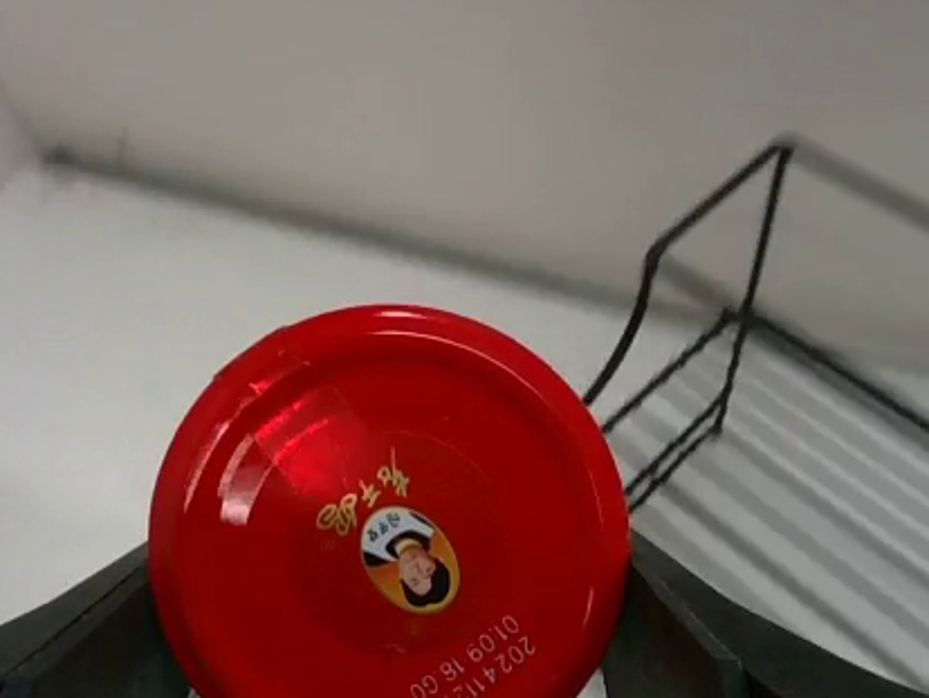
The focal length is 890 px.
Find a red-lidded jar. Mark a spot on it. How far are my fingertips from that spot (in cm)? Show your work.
Where the fingertips would meet: pixel (399, 545), depth: about 14.9 cm
Red-lidded jar: pixel (389, 537), depth: about 11.6 cm
Ahead = object depth - fingertip depth = 11.6 - 14.9 = -3.3 cm
Right of the fingertips: about 0.0 cm
Down from the fingertips: about -0.5 cm
Total distance = sqrt(ahead^2 + right^2 + down^2) = sqrt((-3.3)^2 + 0.0^2 + (-0.5)^2) = 3.3 cm
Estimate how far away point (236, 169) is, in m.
0.721
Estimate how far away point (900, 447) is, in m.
0.532
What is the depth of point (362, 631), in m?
0.115
